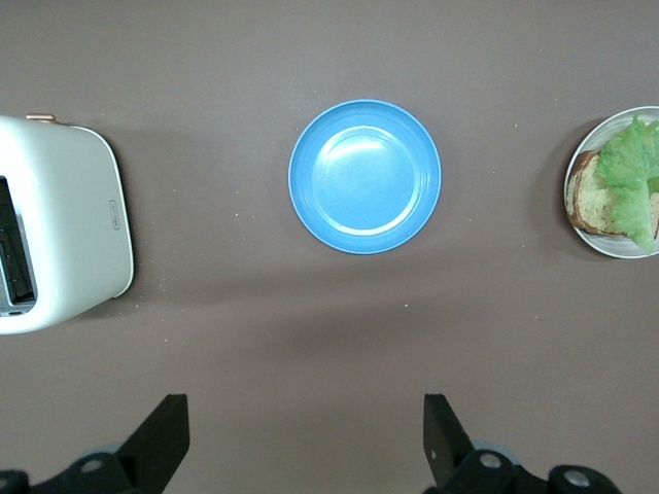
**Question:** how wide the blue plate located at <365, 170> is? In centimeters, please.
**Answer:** About 19.8 cm

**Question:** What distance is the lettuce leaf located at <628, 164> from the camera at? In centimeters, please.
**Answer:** About 47.9 cm

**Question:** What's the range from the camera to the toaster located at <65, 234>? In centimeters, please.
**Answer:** About 41.2 cm

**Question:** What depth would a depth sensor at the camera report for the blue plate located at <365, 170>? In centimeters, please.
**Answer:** About 53.2 cm

